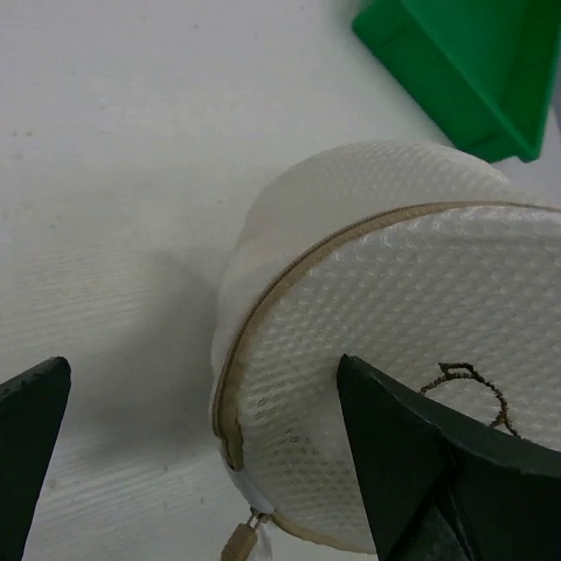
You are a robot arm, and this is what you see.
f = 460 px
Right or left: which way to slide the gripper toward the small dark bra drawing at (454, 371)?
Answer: right
